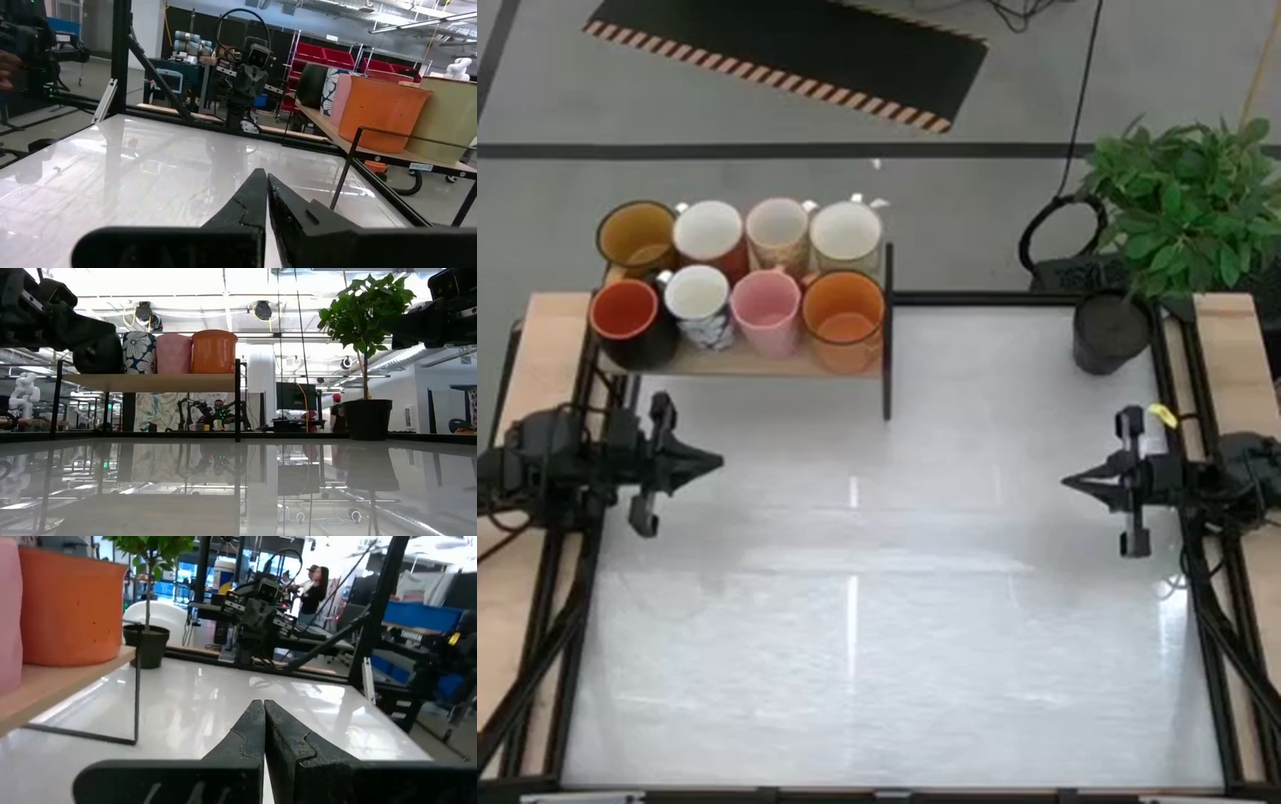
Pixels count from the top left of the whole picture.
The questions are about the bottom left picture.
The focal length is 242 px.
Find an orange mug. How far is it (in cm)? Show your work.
Pixel: (71, 603)
Endpoints: (65, 665), (72, 556)
Span in pixels = √((72 - 65)² + (665 - 556)²) = 109 px
Actual span ≈ 9.5 cm
Depth = focal length · actual span / span in pixels = 242 · 9.5 / 109 = 21.1 cm
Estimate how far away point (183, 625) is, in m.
1.361
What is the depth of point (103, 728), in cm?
36.6
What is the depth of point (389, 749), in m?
0.456
